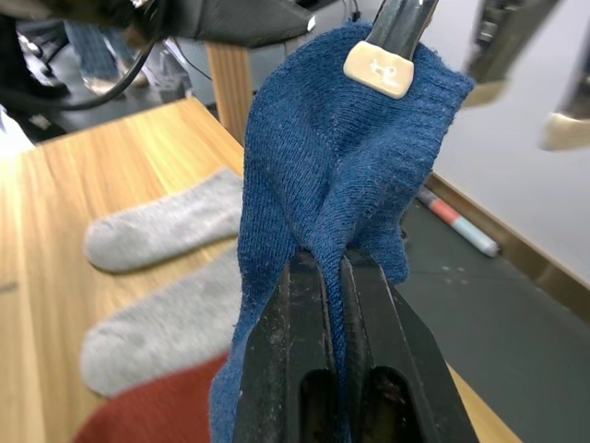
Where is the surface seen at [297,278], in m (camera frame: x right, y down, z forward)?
(0.001, 0.013, 0.077)

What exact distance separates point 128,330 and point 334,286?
8.66 inches

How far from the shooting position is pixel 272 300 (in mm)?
74

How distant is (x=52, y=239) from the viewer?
336mm

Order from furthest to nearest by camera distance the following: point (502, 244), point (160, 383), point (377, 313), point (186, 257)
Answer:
point (502, 244) > point (186, 257) > point (160, 383) > point (377, 313)

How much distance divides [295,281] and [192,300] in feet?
0.71

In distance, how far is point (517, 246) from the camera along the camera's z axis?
3.416 ft

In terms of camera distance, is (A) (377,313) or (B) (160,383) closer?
(A) (377,313)

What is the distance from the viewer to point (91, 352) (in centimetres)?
24.6

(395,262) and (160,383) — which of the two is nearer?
(395,262)

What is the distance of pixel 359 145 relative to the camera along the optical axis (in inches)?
4.35

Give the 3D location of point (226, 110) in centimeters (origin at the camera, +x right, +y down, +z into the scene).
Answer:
(-8.7, -14.0, 46.4)

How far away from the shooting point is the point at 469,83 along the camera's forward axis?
10.7 centimetres

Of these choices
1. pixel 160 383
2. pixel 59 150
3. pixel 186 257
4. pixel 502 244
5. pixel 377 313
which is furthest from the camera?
pixel 502 244

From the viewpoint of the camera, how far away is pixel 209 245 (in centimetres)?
32.3

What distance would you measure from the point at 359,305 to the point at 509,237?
3.841ft

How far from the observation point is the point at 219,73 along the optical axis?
43.1 centimetres

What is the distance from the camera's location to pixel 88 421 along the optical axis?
20.8 centimetres

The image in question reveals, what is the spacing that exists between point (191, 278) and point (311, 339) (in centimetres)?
24.2

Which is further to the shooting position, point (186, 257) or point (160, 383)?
point (186, 257)

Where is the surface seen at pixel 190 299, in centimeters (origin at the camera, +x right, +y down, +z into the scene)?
(-7.9, 6.2, 27.3)

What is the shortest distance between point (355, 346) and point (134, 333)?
0.748 ft
